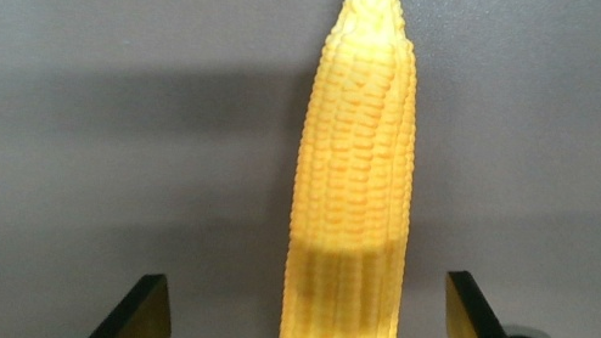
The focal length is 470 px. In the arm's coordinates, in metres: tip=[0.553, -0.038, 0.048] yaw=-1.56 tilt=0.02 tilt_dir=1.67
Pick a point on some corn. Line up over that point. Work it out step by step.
Corn: at (354, 167)
Going straight down, the gripper lands at: (311, 267)
Gap right in the image ≈ 0.016 m
Gap up in the image ≈ 0.038 m
Image right, in the arm's axes = (cos(yaw), sin(yaw)) = (cos(-1.56), sin(-1.56)) = (0.011, -1.000)
Image up, in the arm's axes = (-sin(yaw), cos(yaw)) = (1.000, 0.011)
Move = gap right * image right + gap up * image up = 0.016 * (0.011, -1.000) + 0.038 * (1.000, 0.011) = (0.038, -0.016) m
Target = tip + move = (0.553, -0.038) + (0.038, -0.016) = (0.591, -0.054) m
Distance to move = sqrt(0.038^2 + (-0.016)^2) = 0.041 m
Lined up already (within 0.02 m)? 0.041 >= 0.02, so no
